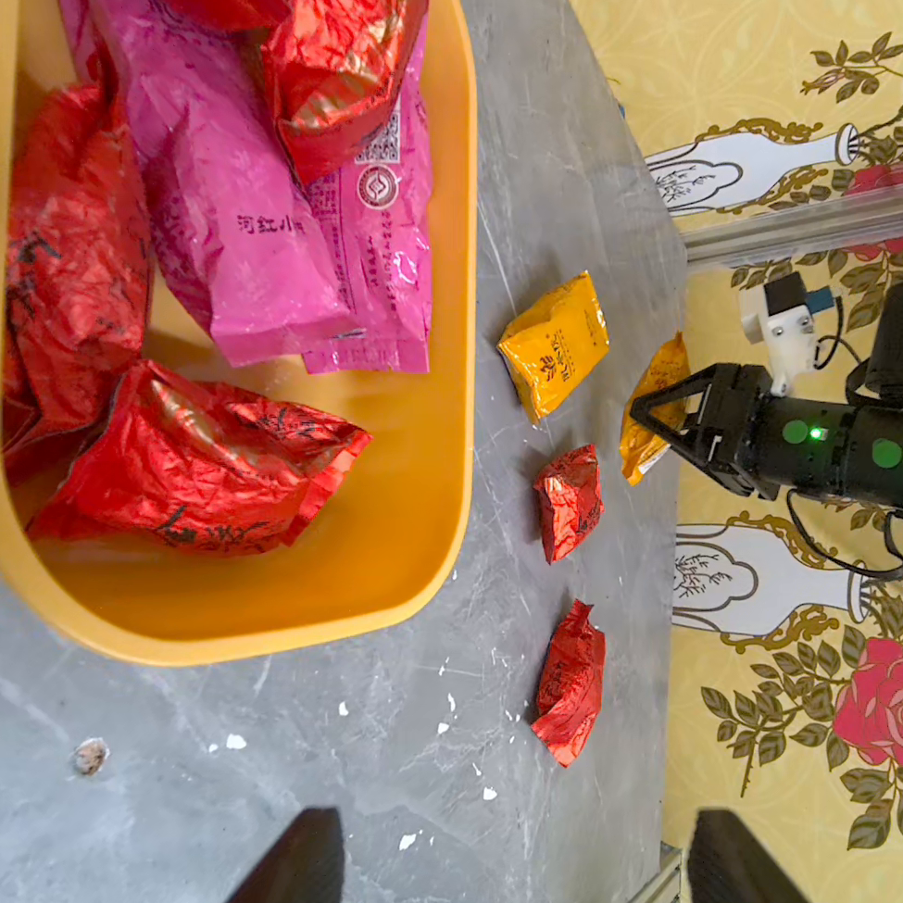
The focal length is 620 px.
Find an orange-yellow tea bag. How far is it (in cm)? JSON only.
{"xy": [554, 341], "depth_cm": 40.4}
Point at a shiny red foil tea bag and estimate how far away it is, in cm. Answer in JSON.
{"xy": [572, 507], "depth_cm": 42.4}
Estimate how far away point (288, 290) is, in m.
0.20
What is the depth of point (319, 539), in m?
0.25
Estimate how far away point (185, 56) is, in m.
0.18
